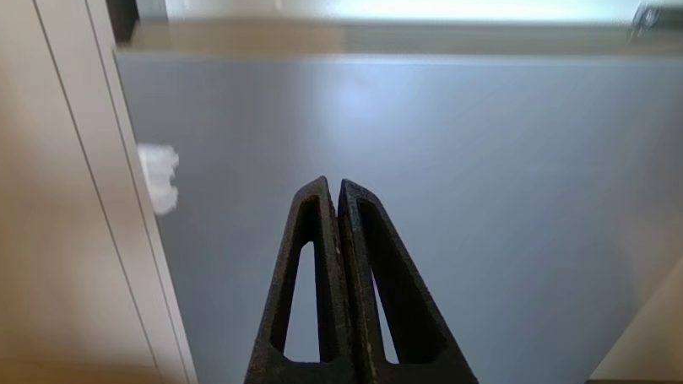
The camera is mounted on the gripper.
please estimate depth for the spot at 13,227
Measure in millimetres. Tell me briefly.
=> In camera coordinates, the spot at 13,227 has a depth of 709 millimetres.
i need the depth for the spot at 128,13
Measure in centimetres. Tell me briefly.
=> The spot at 128,13 has a depth from the camera of 53.6 centimetres.
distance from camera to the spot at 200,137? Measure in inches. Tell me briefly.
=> The spot at 200,137 is at a depth of 20.4 inches.
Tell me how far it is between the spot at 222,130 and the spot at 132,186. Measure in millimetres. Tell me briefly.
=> The distance of the spot at 222,130 from the spot at 132,186 is about 219 millimetres.
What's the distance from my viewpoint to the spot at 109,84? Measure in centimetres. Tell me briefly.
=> The range from the camera to the spot at 109,84 is 57.1 centimetres.
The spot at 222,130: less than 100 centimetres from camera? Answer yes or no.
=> Yes
